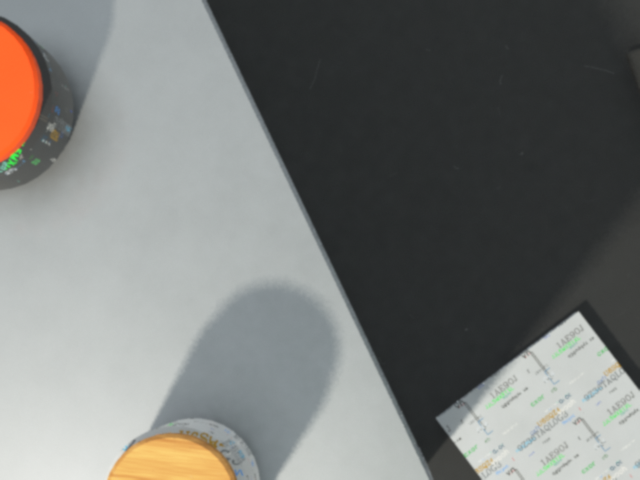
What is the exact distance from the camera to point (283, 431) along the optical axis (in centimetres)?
104.7

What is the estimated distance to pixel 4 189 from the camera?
1052 mm

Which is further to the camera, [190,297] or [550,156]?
[550,156]

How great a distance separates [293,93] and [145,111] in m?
0.49

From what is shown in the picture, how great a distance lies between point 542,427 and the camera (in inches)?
59.07

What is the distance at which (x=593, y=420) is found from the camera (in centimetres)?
149.9

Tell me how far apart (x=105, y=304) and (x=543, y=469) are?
552 millimetres

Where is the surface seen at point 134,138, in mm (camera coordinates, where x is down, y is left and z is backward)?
(-56, 103, -1059)

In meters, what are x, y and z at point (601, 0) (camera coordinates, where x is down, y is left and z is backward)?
(-0.193, -0.227, -1.539)

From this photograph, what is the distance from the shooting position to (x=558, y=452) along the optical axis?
4.918ft

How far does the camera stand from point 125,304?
3.458ft

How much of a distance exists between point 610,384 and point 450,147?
22.7 centimetres

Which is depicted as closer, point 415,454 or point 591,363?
point 415,454

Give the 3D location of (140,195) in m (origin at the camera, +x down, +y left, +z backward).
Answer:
(-0.025, 0.099, -1.057)

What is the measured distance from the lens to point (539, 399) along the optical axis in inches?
59.12

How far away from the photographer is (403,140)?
1.54 metres

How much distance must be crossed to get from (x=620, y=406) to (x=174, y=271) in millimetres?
558

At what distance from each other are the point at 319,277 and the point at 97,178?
135 millimetres

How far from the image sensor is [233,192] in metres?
1.05

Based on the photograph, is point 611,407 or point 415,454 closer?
point 415,454

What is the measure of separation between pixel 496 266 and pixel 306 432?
513 mm
